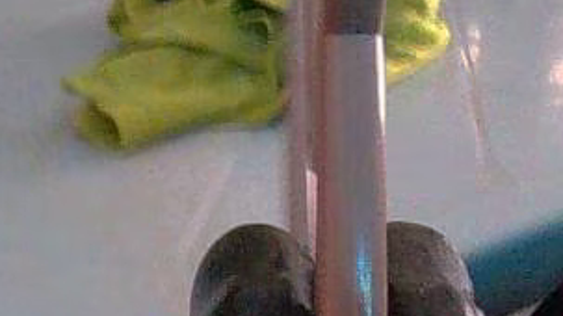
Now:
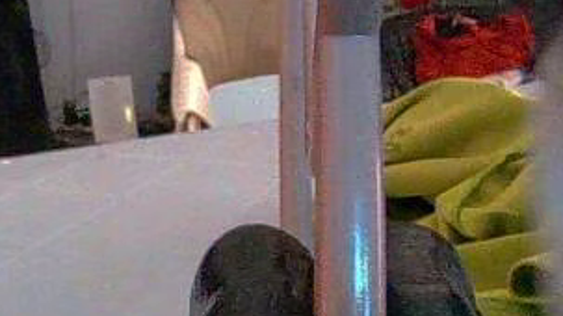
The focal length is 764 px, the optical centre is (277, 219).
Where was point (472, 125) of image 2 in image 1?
out of view
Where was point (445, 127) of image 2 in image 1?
out of view
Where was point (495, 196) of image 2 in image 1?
out of view
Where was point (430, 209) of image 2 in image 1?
out of view
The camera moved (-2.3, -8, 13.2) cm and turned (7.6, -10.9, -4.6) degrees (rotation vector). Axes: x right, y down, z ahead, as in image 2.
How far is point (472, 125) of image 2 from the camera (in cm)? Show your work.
Match in image 1: out of view, so can't triangulate
Depth by eye ≈ 39.9 cm
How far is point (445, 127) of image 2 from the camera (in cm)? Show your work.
Match in image 1: out of view, so can't triangulate
Depth by eye ≈ 40.7 cm
